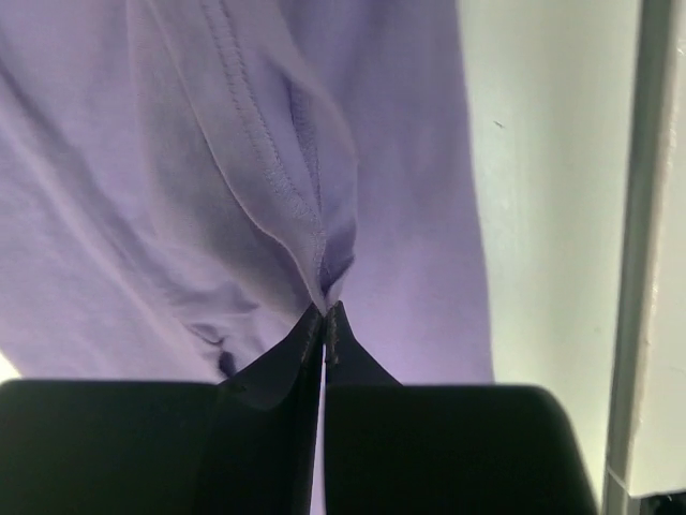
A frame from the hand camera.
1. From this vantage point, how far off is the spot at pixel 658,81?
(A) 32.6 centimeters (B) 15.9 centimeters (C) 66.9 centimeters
B
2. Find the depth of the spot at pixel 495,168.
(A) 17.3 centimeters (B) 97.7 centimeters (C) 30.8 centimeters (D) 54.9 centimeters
A
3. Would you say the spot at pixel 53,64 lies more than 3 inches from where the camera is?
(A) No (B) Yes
B
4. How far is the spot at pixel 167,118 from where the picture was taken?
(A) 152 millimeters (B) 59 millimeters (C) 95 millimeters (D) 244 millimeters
A
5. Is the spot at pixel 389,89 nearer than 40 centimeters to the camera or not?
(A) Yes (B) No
A
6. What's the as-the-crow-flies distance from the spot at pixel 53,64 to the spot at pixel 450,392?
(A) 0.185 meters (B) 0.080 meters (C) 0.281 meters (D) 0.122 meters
A
